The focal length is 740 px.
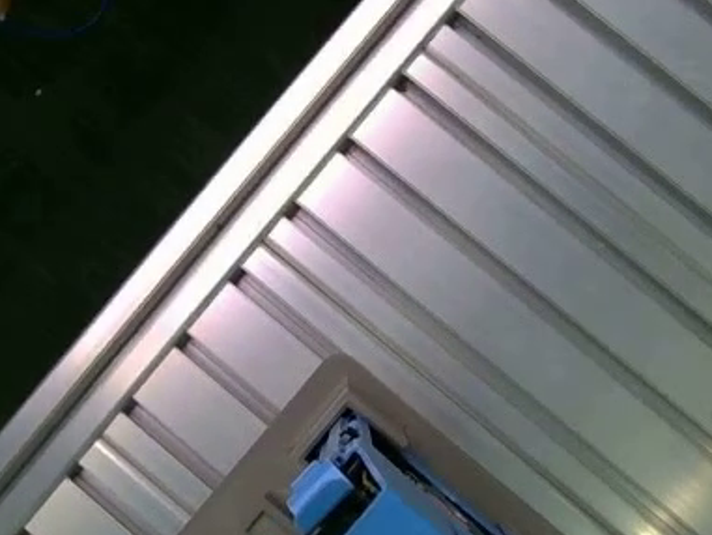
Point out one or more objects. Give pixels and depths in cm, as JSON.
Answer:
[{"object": "disk", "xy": [378, 526], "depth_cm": 18.3}]

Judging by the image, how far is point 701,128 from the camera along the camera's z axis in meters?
0.351

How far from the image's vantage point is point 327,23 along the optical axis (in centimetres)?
115.8

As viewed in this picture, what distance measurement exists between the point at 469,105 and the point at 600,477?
18.4 cm

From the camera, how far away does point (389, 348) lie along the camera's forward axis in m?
0.345

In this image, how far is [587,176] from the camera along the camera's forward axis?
351mm

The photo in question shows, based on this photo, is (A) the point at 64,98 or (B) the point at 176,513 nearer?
(B) the point at 176,513

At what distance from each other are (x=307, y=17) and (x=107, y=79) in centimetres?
32.9

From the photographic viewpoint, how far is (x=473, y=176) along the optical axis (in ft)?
1.148

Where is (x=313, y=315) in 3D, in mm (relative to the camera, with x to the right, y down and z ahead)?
(-20, 22, 345)

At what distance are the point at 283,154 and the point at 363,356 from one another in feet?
0.343

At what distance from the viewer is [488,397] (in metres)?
0.342

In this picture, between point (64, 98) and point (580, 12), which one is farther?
point (64, 98)

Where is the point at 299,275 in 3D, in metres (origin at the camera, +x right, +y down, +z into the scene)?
(-0.026, 0.004, 0.347)

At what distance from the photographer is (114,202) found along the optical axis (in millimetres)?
1146

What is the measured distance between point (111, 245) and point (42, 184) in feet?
0.491

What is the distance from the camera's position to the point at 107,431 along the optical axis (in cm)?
34.1
